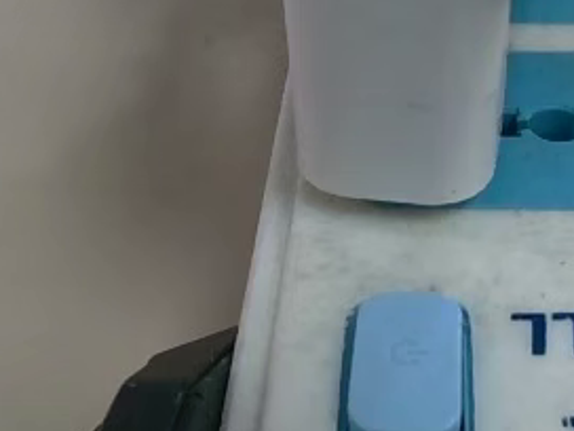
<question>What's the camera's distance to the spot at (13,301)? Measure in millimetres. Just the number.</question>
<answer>139</answer>
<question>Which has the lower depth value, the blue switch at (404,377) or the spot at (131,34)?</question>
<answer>blue switch at (404,377)</answer>
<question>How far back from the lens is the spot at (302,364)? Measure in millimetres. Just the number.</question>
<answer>89</answer>
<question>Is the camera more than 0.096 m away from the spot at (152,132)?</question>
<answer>yes</answer>
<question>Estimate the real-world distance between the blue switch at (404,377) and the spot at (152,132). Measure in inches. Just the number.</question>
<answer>3.9</answer>
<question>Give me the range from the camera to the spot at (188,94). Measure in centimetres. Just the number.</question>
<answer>17.5</answer>
